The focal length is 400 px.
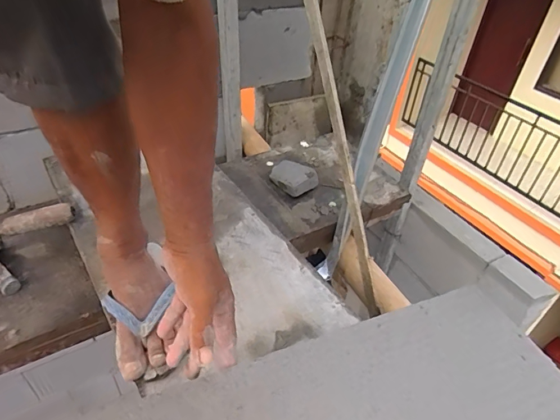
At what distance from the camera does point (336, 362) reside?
452mm

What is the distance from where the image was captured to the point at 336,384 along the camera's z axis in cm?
43.4

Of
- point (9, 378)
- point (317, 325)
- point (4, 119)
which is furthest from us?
point (9, 378)

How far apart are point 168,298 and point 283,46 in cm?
82.5

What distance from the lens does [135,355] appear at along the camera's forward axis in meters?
0.51

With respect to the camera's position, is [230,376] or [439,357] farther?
[439,357]

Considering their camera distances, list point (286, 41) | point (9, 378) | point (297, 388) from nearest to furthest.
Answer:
point (297, 388) → point (286, 41) → point (9, 378)

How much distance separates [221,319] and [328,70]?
48.3 cm

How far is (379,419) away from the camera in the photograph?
1.355 feet

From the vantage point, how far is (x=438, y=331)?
494 millimetres

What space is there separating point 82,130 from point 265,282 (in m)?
0.34

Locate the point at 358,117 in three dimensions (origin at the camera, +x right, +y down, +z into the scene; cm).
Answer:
(26.5, -31.3, 135.9)

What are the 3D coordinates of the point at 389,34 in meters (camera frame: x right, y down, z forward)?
(0.315, -0.504, 1.161)

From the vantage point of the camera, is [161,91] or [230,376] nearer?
[161,91]

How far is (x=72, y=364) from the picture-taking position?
4.659 feet

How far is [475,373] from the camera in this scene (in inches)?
18.04

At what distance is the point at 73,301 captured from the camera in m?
0.66

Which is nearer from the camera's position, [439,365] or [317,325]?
[439,365]

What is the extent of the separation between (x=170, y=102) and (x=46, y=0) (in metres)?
0.12

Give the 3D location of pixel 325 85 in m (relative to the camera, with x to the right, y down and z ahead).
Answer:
(0.081, -0.222, 0.717)

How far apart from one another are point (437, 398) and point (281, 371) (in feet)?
0.56

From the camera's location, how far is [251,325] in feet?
1.87

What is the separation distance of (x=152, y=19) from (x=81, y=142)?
176 mm
